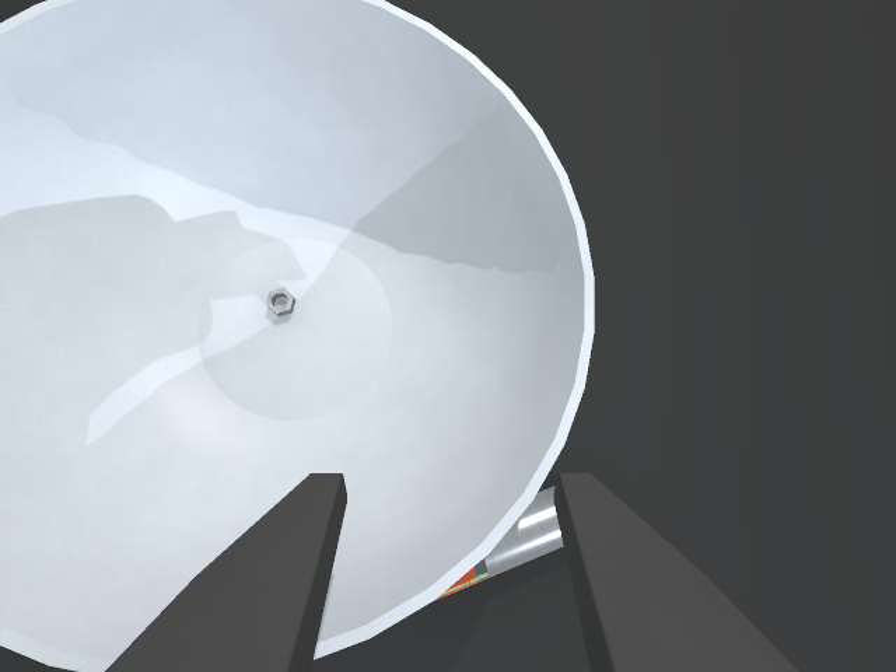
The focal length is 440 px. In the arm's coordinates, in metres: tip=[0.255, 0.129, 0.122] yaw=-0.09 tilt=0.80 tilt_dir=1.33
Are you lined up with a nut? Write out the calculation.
Nut: pixel (275, 297)
Spot straight below the gripper: (427, 468)
Gap right in the picture ~ -0.060 m
Gap up in the picture ~ 0.066 m
Picture right, in the arm's axes = (cos(yaw), sin(yaw)) = (cos(-0.09), sin(-0.09)) = (0.996, -0.090)
Picture up, in the arm's axes = (-sin(yaw), cos(yaw)) = (0.090, 0.996)
Move = gap right * picture right + gap up * picture up = -0.060 * (0.996, -0.090) + 0.066 * (0.090, 0.996) = (-0.054, 0.071) m
Target = tip + move = (0.255, 0.129) + (-0.054, 0.071) = (0.201, 0.200) m
Length of the move = sqrt((-0.054)**2 + 0.071**2) = 0.089 m
Lined up (within 0.02 m)? 0.089 >= 0.02, so no
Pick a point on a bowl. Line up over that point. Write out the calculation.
Bowl: pixel (184, 346)
Spot straight below the gripper: (427, 468)
Gap right in the picture ~ -0.092 m
Gap up in the picture ~ 0.045 m
Picture right, in the arm's axes = (cos(yaw), sin(yaw)) = (cos(-0.09), sin(-0.09)) = (0.996, -0.090)
Picture up, in the arm's axes = (-sin(yaw), cos(yaw)) = (0.090, 0.996)
Move = gap right * picture right + gap up * picture up = -0.092 * (0.996, -0.090) + 0.045 * (0.090, 0.996) = (-0.088, 0.053) m
Target = tip + move = (0.255, 0.129) + (-0.088, 0.053) = (0.167, 0.182) m
Length of the move = sqrt((-0.088)**2 + 0.053**2) = 0.103 m
Lined up already (within 0.02 m)? 0.103 >= 0.02, so no
